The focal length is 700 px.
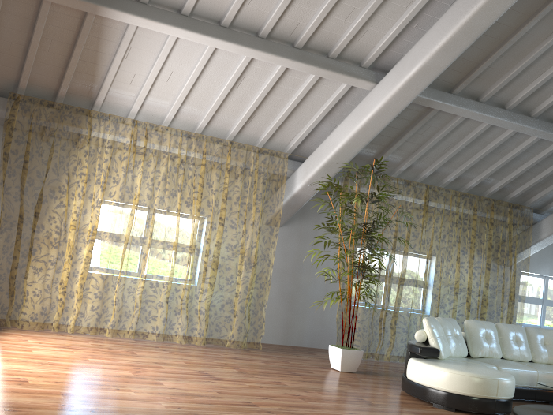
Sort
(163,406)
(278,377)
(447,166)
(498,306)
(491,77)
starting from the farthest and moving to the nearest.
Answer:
(498,306) → (447,166) → (491,77) → (278,377) → (163,406)

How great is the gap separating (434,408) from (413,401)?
0.24 metres

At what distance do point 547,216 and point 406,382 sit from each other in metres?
5.18

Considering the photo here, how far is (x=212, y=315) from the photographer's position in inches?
546

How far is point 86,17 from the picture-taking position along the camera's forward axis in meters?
6.89

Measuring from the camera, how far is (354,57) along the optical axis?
7765 millimetres

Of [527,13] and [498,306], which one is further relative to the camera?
[498,306]

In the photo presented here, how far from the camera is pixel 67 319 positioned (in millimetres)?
14558

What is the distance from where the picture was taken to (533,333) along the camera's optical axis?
27.8 ft

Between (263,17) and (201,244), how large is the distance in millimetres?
7725

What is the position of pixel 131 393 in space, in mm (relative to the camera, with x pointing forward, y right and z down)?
(5204, -1073, 1372)

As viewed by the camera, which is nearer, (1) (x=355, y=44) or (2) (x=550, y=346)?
(1) (x=355, y=44)

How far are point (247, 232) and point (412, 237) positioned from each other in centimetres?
344

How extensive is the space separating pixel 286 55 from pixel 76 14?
2167mm

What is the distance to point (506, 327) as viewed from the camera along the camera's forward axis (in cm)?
830

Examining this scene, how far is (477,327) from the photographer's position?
8.04m

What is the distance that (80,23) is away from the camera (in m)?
7.04

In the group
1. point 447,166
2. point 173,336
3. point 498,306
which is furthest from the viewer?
point 498,306

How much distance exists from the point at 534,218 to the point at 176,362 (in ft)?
22.2

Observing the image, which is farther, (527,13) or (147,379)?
(527,13)

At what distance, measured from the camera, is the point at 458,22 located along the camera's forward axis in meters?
6.61

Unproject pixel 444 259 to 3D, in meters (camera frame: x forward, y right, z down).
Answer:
(13.03, 3.12, 0.96)

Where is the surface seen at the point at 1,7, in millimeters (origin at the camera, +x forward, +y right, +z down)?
(6791, -2689, -1959)
